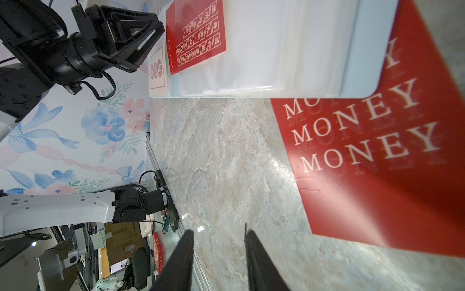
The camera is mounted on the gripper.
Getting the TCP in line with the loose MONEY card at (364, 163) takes 90 millimetres to the right and 32 millimetres up.
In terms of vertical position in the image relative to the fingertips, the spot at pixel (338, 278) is further down.
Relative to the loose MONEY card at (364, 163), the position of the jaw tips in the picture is lower.
